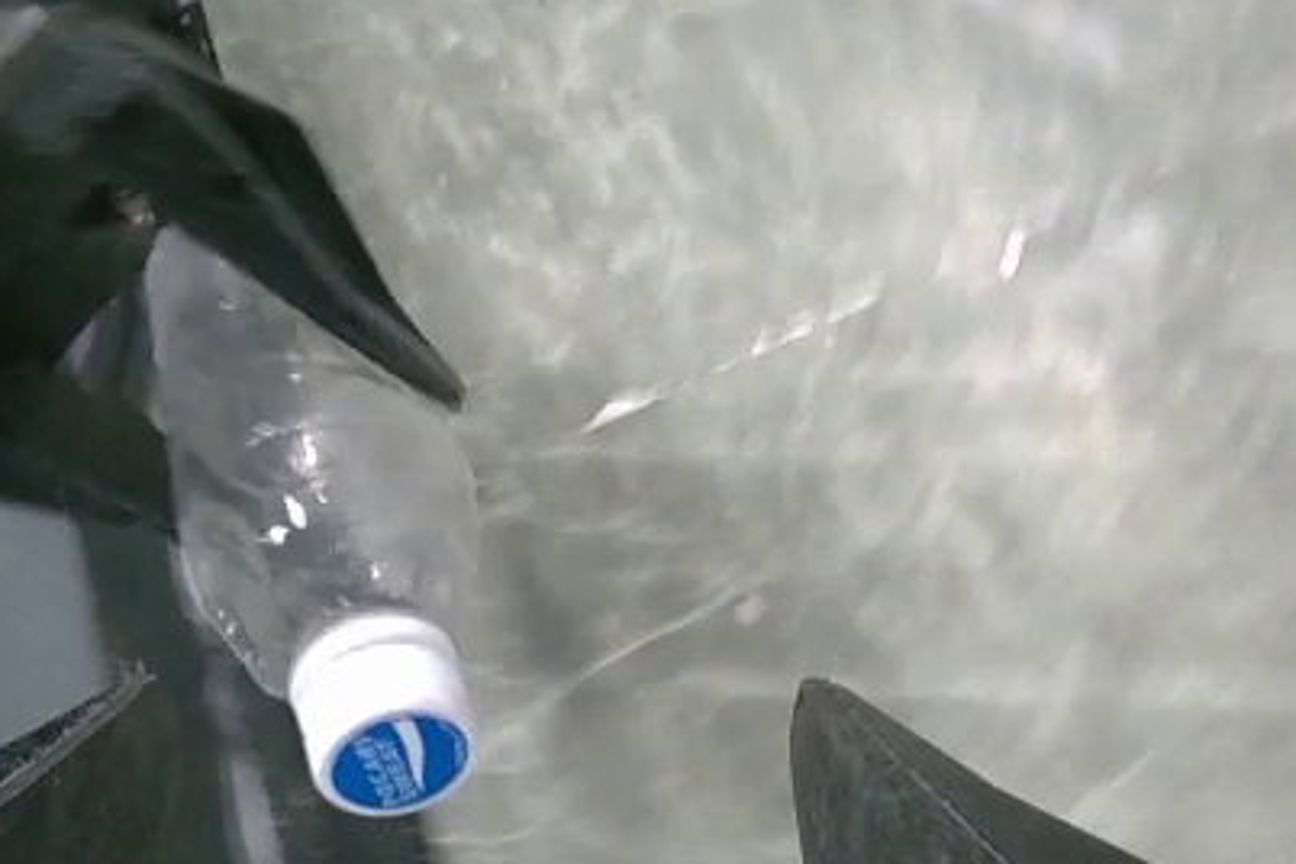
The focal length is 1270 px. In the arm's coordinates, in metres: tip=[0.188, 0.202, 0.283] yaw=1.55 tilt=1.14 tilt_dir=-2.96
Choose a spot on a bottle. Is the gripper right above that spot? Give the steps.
Bottle: at (320, 475)
Going straight down, the gripper lands at: (872, 783)
Error right in the picture ≈ -0.069 m
Error up in the picture ≈ 0.053 m
Picture right, in the arm's axes = (cos(yaw), sin(yaw)) = (cos(1.55), sin(1.55)) = (0.021, 1.000)
Picture up, in the arm's axes = (-sin(yaw), cos(yaw)) = (-1.000, 0.021)
Move = error right × picture right + error up × picture up = -0.069 × (0.021, 1.000) + 0.053 × (-1.000, 0.021) = (-0.054, -0.068) m
New position = tip + move = (0.188, 0.202) + (-0.054, -0.068) = (0.134, 0.134) m
Distance to move = √((-0.054)² + (-0.068)²) = 0.087 m
Lined up (within 0.02 m)? 0.087 ≥ 0.02, so no
